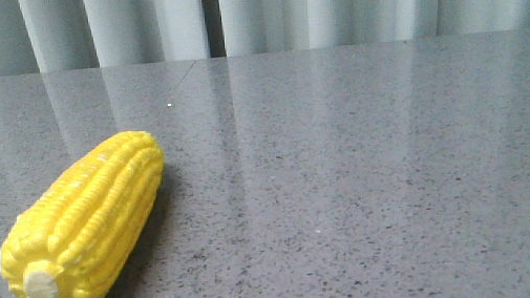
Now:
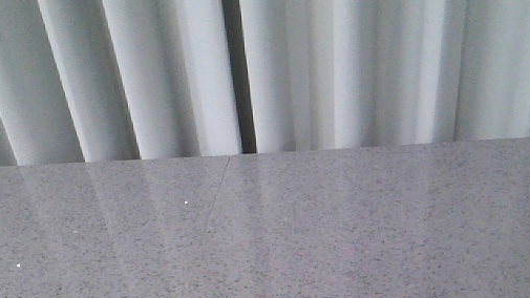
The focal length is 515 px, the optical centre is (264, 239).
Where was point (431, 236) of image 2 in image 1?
[413, 95]
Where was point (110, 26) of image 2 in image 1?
out of view
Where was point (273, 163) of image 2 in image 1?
[242, 61]
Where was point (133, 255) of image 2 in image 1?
[81, 126]
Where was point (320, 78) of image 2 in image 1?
out of view
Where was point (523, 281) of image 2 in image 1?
[515, 116]
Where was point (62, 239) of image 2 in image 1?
[3, 121]
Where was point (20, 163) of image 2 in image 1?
out of view
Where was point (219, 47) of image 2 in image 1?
out of view
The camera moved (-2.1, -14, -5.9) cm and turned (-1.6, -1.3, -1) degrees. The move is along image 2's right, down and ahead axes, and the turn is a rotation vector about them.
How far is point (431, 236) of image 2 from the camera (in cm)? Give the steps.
Same point in image 1: (413, 95)
Lens distortion: small
With the camera's turn undone = (413, 95) rotated by (1.6, 1.3, 1) degrees = (430, 81)
Parallax in y = 81 − 236 = -155 px
Pixels from centre = 81 − 239 = -158 px
Depth = (focal length × move down − pixels from centre × move ahead) / parallax = (515 × (-14) − (-158) × (-5.9)) / (-155) = (-7210 − 932.2) / (-155) = -8142.2 / (-155) = 52.5 cm
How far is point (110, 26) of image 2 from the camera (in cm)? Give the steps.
Same point in image 1: out of view, so can't triangulate
Estimated depth ≈ 67.3 cm
